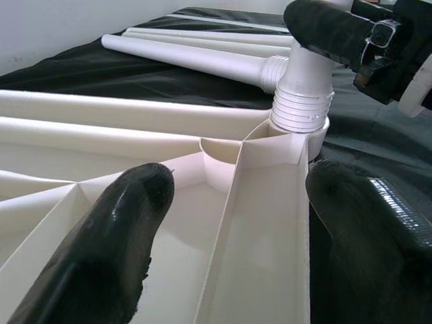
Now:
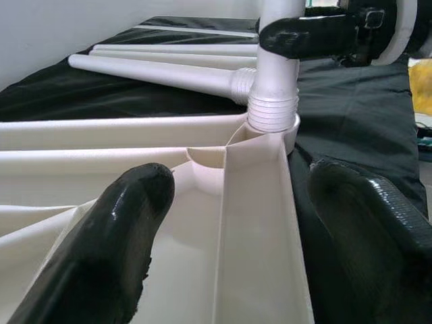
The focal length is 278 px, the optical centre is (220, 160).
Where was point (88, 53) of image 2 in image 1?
[120, 34]
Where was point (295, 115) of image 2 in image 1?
[326, 117]
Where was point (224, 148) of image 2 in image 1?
[240, 143]
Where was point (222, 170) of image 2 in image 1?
[234, 166]
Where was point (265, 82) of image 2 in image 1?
[295, 75]
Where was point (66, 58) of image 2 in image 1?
[100, 38]
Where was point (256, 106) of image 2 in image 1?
[282, 100]
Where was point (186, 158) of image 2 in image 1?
[198, 149]
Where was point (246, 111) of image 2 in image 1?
[271, 105]
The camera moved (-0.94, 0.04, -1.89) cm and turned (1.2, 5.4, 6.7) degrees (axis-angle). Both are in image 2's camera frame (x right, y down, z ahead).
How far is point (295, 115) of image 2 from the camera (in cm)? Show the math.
In image 1: (326, 117)
Lens distortion: small
Without the rotation = (326, 117) rotated by (-1.2, -5.4, -6.7) degrees = (292, 114)
Disparity in x = 292 - 295 = -3 px, too small to triangulate
Estimated depth ≈ 28.5 cm
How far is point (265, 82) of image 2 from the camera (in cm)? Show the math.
In image 1: (295, 75)
Lens distortion: small
Without the rotation = (295, 75) rotated by (-1.2, -5.4, -6.7) degrees = (257, 76)
Disparity in x = 257 - 265 = -8 px, too small to triangulate
Estimated depth ≈ 25.3 cm
